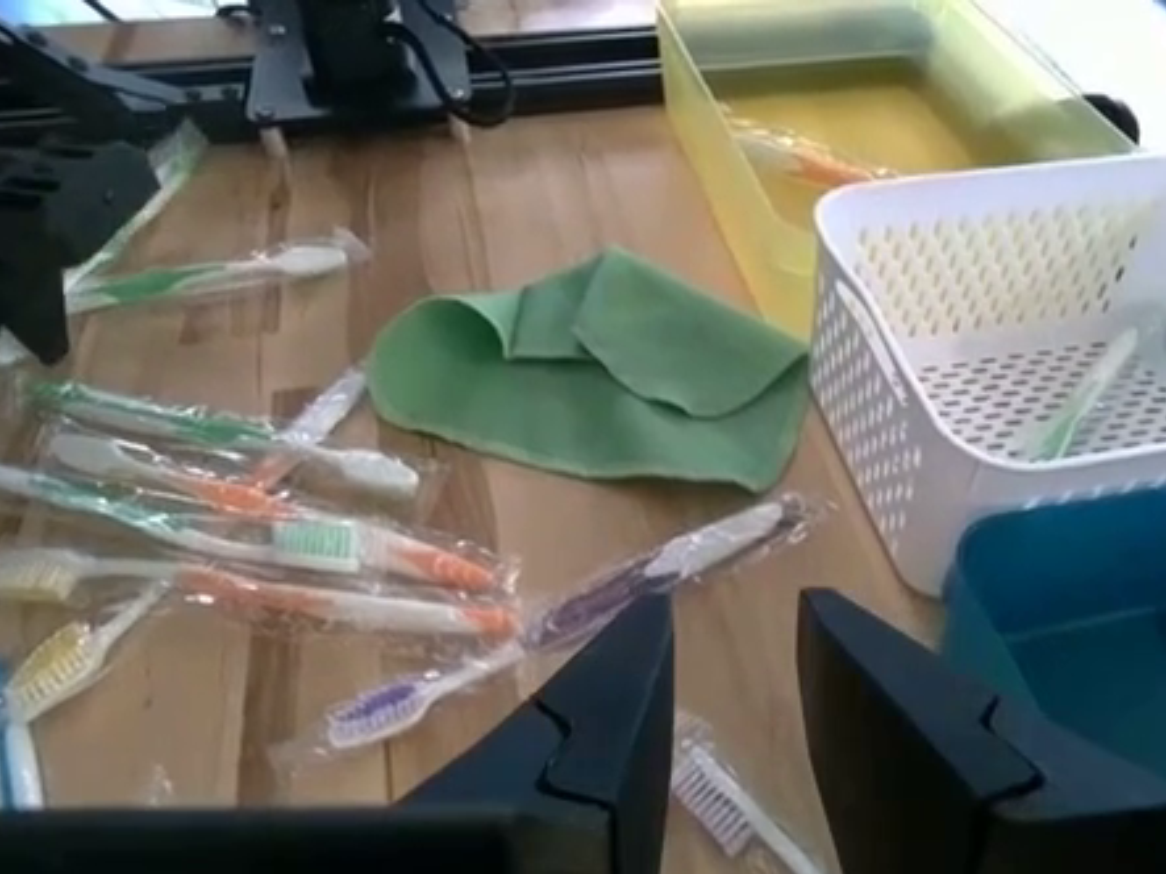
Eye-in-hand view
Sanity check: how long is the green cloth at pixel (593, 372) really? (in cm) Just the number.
17.4
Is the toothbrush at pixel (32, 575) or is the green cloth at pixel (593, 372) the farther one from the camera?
green cloth
